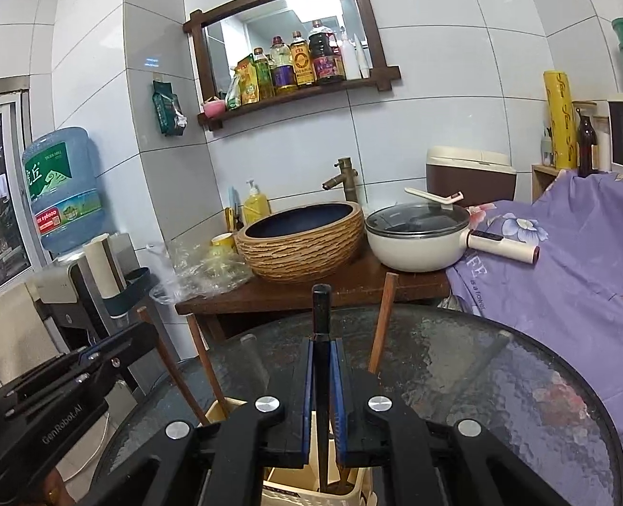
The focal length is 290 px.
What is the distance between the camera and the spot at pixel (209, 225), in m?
1.100
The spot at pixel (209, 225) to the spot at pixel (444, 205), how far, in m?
0.844
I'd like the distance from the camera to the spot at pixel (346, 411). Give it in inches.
2.9
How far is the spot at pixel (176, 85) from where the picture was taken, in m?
0.899
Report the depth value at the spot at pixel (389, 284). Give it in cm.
18.4
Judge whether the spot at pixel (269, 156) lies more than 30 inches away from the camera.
Yes
